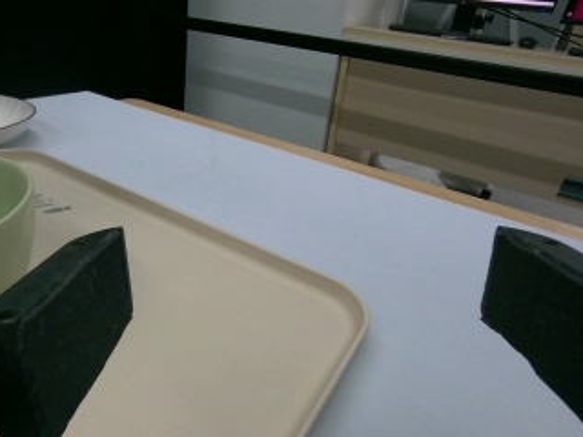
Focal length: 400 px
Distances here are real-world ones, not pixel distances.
| spatial distance pixel (443, 295) to pixel (509, 51) | 43 inches |
| measured depth of pixel (452, 42) | 45 inches |
| distance camera to pixel (410, 221) | 15 inches |
| camera proximity pixel (527, 101) vs pixel (46, 117) | pixel (46, 117) |
| pixel (443, 295) depth value | 11 inches |
| pixel (509, 51) distance to camera | 43 inches |
| lens-to-pixel (297, 35) distance | 45 inches |
